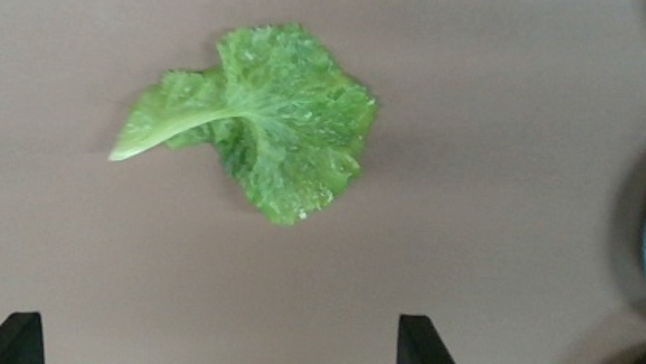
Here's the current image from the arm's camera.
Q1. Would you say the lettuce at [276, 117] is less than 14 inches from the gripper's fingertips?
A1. yes

